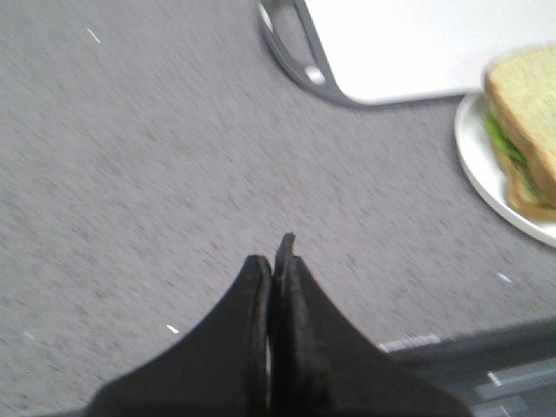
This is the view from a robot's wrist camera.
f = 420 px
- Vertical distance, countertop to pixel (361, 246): 0.0cm
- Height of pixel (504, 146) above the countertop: 2.6cm
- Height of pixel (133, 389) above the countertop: 21.0cm
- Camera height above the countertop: 27.2cm
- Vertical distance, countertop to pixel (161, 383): 20.8cm
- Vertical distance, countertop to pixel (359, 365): 20.1cm
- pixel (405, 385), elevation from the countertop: 20.5cm
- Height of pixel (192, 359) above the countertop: 20.2cm
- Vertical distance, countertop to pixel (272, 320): 16.2cm
